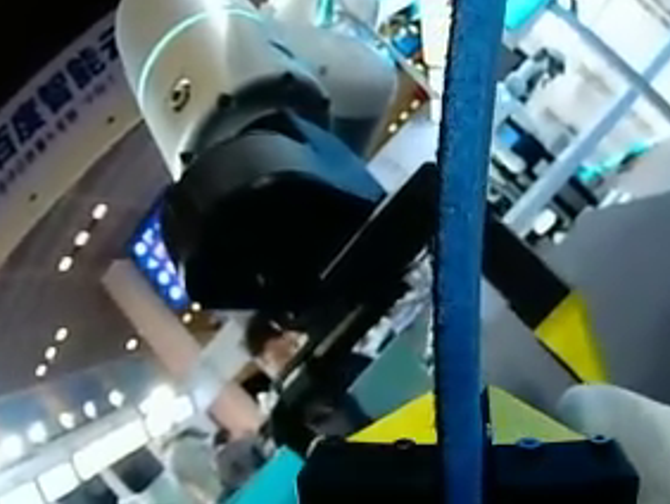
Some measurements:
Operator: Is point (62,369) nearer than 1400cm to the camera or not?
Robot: yes
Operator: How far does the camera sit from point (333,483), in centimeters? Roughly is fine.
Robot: It's 7cm away.
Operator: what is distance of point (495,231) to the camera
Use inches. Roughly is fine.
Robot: Around 7in.
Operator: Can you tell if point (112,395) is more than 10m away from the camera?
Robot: no
